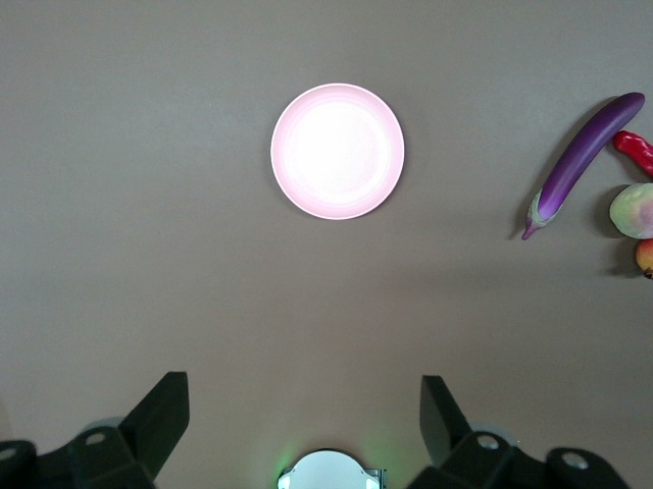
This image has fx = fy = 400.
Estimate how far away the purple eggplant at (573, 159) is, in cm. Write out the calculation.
Actual span: about 3.8 cm
Edges: (563, 151), (585, 169)
Apparent span = sqrt((585 - 563)^2 + (169 - 151)^2) = 28 px
Distance = focal length * actual span / apparent span = 400 * 3.8 / 28 = 54.3 cm
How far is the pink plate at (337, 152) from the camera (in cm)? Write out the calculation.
Actual span: about 19.8 cm
Edges: (337, 84), (337, 219)
Apparent span = 219 - 84 = 135 px
Distance = focal length * actual span / apparent span = 400 * 19.8 / 135 = 58.7 cm
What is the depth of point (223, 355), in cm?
69.5
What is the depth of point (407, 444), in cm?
71.7
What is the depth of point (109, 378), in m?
0.717
